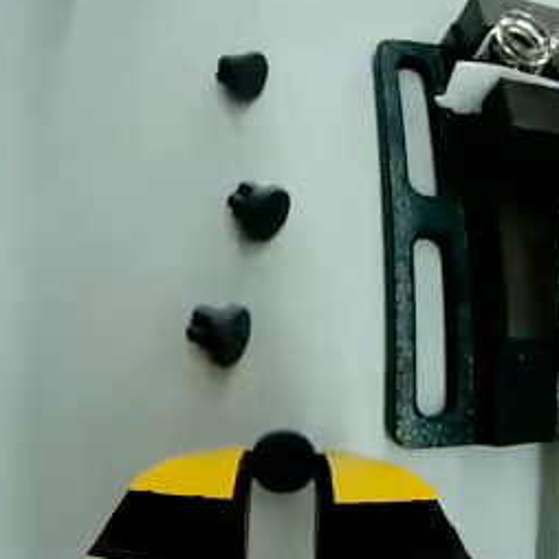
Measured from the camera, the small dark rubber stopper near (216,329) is 13.2 centimeters away.
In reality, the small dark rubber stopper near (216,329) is 1.8 centimeters wide.
